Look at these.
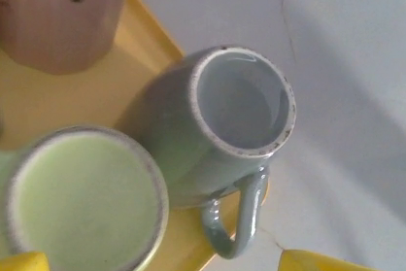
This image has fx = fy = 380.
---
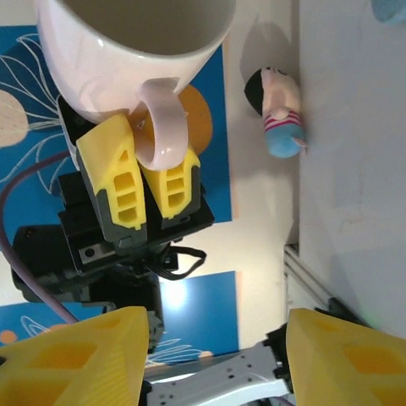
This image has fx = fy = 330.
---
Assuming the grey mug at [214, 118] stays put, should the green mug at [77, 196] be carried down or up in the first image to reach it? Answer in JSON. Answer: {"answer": "up"}
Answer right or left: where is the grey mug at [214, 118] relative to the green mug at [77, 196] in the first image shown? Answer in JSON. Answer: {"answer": "right"}
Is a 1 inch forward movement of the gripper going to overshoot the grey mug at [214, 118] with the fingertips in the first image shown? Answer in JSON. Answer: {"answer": false}
